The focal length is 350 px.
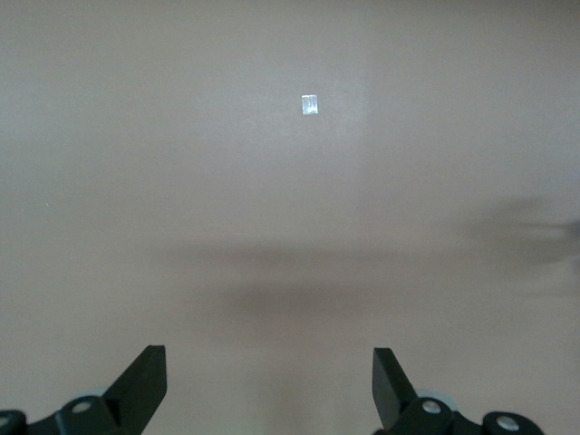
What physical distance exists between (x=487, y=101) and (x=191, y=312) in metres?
0.623

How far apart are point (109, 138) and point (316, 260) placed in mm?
408

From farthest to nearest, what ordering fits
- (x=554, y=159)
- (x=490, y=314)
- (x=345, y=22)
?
(x=490, y=314) → (x=554, y=159) → (x=345, y=22)

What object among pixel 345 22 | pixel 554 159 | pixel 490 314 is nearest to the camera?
pixel 345 22

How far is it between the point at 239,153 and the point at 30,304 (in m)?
0.471

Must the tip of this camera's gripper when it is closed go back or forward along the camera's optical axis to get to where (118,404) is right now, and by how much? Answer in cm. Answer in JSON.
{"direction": "back", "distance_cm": 5.1}

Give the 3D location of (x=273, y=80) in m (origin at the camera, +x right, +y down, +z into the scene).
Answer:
(-0.032, -0.229, 0.569)

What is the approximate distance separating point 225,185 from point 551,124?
0.555m

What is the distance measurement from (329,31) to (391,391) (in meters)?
0.567

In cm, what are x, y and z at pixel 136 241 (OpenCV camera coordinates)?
(-27.4, 3.5, 61.3)

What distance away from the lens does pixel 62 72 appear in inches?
22.31

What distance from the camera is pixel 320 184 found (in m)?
0.596

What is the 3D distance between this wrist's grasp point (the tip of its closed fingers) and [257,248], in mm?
453

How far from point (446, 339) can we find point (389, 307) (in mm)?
125

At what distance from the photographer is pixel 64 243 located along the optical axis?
0.613 m

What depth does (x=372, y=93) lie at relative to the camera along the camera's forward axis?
0.572 meters

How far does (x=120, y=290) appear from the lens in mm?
627

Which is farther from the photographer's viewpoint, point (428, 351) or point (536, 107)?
point (428, 351)

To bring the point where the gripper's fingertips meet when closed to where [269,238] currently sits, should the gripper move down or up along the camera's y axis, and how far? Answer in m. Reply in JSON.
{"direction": "up", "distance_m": 0.032}

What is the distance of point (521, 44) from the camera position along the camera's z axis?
0.560m

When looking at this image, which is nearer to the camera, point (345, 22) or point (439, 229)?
point (345, 22)

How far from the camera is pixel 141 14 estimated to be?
552mm

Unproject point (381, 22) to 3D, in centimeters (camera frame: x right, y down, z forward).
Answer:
(14.0, -31.7, 55.4)

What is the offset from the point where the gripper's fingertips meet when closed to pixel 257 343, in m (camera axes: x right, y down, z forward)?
(-0.054, 0.163, 0.480)

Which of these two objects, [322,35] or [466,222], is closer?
[322,35]

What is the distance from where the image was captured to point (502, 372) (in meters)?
0.653

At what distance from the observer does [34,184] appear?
0.596 meters
